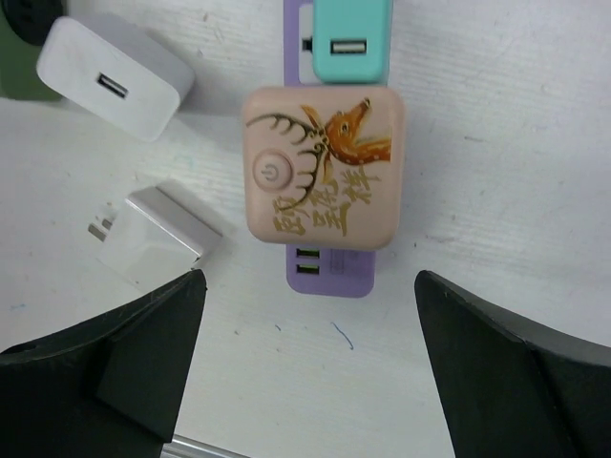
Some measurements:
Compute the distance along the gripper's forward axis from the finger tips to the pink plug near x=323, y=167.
1.7 centimetres.

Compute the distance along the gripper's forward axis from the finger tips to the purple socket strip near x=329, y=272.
3.2 centimetres.

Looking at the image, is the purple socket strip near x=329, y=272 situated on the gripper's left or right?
Right.

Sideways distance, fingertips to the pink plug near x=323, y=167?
0.5 centimetres to the right.

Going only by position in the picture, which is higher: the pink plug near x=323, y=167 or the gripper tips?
The pink plug near x=323, y=167.

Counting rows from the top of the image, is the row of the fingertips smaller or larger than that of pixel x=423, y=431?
Smaller.

